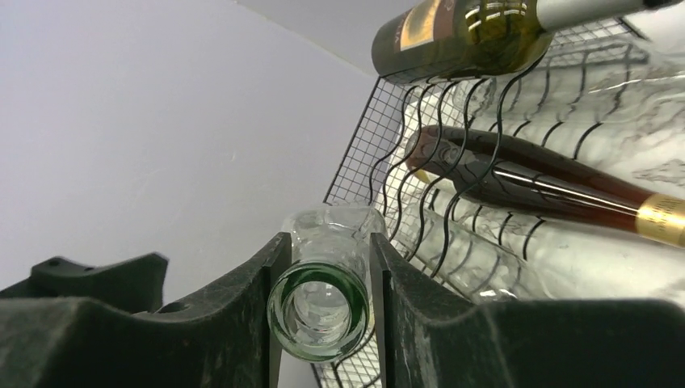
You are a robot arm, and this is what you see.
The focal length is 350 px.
Query: closer one? the spot at (347, 316) / the spot at (506, 94)
Result: the spot at (347, 316)
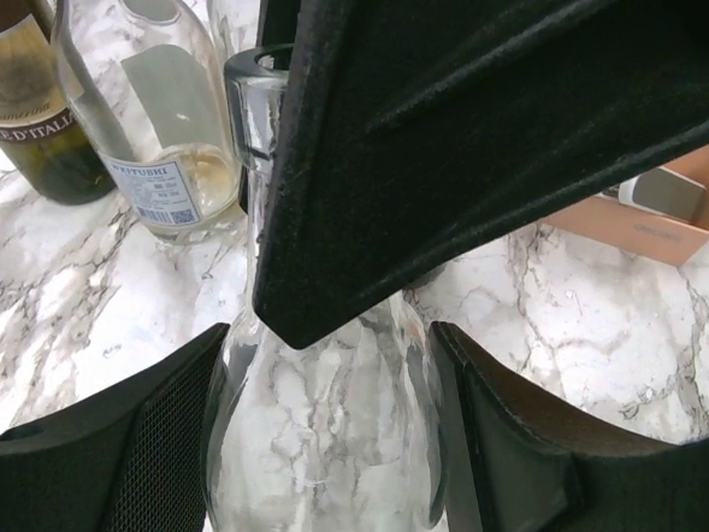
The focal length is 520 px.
Query: closer one? the spot at (163, 423) / the spot at (36, 202)
Result: the spot at (163, 423)
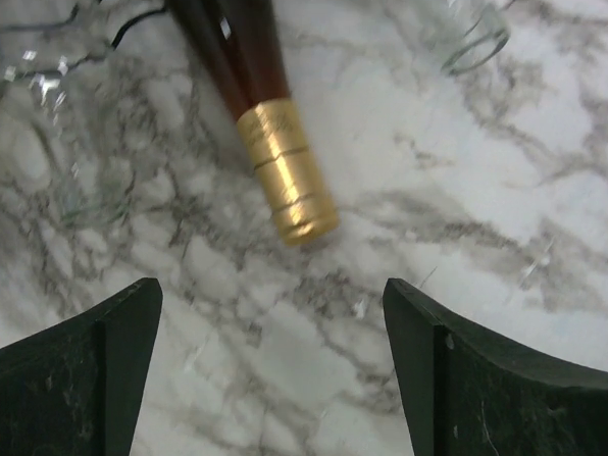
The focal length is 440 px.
Query: closer one? the spot at (435, 263) / the spot at (127, 392)
Result: the spot at (127, 392)
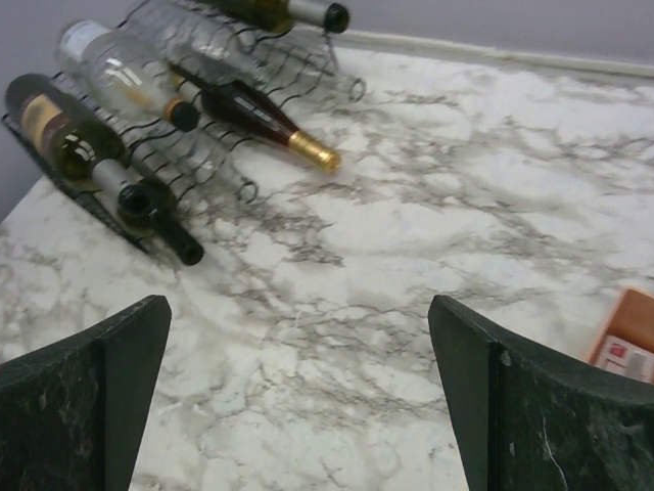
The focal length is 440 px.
Query: closer one? the spot at (361, 256) / the spot at (536, 311)
Result: the spot at (536, 311)
